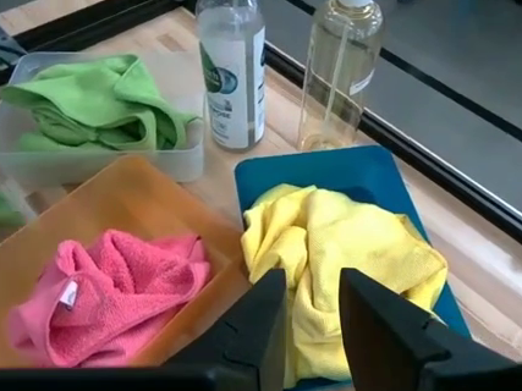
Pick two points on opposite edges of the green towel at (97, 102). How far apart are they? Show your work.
True size ≈ 10.4 cm
Endpoints: (97, 60), (98, 148)
Size in pixels = √((98 - 97)² + (148 - 60)²) = 88 px
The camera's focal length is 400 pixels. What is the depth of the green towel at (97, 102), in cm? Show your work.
Depth = focal length · true size / size in pixels = 400 · 10.4 / 88 = 47.3 cm
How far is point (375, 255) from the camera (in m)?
0.398
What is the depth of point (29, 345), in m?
0.333
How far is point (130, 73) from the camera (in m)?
0.468
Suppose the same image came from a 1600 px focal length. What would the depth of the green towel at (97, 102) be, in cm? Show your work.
Depth = focal length · true size / size in pixels = 1600 · 10.4 / 88 = 189.1 cm
